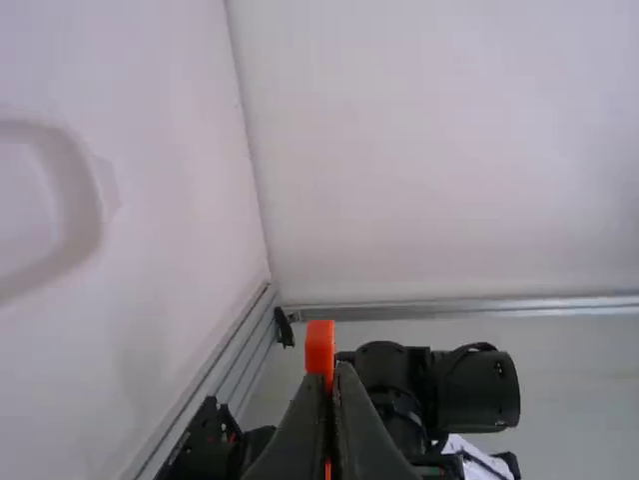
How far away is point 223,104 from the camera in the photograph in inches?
31.06

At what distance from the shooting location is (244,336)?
0.751 meters

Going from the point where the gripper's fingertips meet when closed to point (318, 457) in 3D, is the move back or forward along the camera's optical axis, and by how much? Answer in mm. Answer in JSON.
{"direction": "back", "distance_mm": 34}

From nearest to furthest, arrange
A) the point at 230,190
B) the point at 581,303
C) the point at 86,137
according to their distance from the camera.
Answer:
1. the point at 86,137
2. the point at 230,190
3. the point at 581,303

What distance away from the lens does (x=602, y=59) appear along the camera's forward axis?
756 millimetres

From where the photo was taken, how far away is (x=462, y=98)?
2.673ft

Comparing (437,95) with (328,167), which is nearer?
(437,95)

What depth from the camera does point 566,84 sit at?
2.551 ft

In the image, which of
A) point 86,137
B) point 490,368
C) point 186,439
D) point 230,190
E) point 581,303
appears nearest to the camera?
point 490,368

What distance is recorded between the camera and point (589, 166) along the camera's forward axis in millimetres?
821

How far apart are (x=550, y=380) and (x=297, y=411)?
3.501 ft

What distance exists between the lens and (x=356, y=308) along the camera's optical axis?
0.966m

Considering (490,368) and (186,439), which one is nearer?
(490,368)

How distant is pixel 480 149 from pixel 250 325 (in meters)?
0.614

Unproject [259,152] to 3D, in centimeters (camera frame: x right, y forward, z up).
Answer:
(-16.3, 92.2, 21.6)

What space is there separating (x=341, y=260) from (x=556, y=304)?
510mm

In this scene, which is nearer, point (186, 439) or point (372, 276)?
point (186, 439)

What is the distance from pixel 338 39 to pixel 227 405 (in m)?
0.737

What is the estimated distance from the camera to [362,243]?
0.954 metres

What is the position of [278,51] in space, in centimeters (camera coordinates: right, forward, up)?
(-10.9, 84.5, 41.9)

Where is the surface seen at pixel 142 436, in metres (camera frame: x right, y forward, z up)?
(-0.233, 0.484, -0.241)

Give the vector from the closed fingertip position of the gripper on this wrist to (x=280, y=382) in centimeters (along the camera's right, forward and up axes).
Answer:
(-11.9, 86.7, -30.8)

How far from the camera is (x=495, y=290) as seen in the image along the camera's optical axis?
941 millimetres

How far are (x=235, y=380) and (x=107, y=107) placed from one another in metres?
0.475

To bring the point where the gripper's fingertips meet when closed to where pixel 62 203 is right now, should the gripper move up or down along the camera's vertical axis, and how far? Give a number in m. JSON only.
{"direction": "up", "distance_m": 0.074}

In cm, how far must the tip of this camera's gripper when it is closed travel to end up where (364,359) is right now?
22.4

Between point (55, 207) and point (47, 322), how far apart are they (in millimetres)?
110
